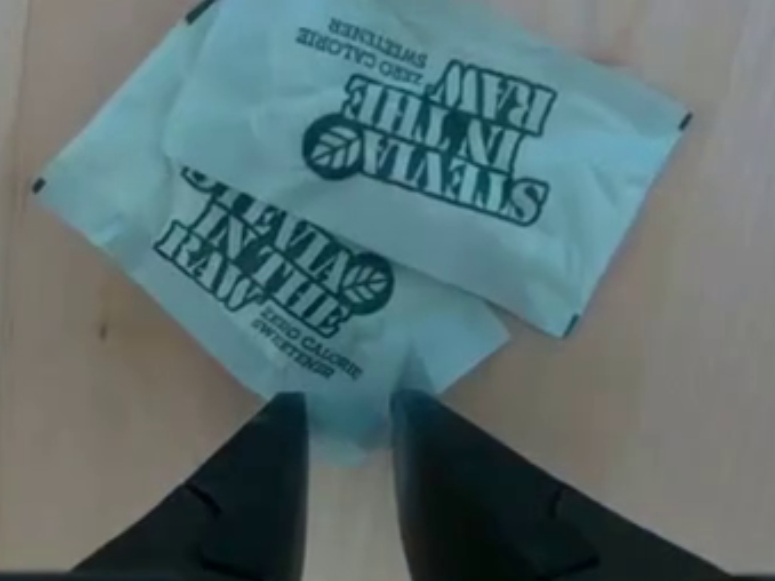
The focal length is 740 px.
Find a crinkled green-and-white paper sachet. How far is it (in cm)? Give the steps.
Location: (378, 108)
Edges: (213, 27), (627, 226)
Span in pixels = sqrt((627 - 213)^2 + (226 - 27)^2) = 459 px
Actual span: about 6.1 cm
Distance from the camera = focal length * actual span / span in pixels = 740 * 6.1 / 459 = 9.8 cm
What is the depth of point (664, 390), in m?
0.102
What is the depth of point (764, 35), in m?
0.092
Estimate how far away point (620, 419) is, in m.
0.103
